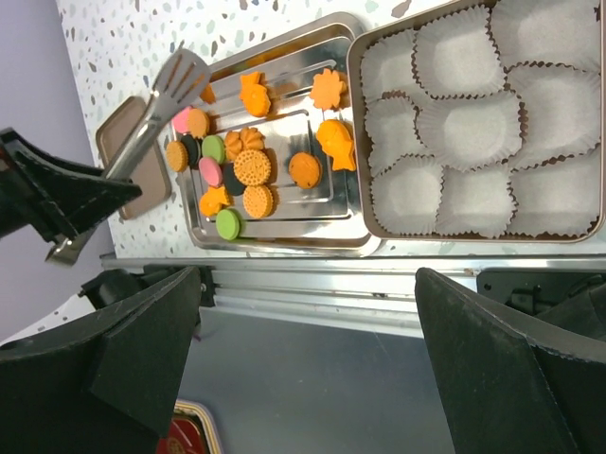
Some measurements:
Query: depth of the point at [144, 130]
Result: approximately 38.1 cm
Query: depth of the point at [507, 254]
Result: approximately 33.8 cm
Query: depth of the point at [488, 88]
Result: approximately 30.3 cm
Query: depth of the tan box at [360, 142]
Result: approximately 35.2 cm
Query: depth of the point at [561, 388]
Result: approximately 6.2 cm
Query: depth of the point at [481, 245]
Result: approximately 35.0 cm
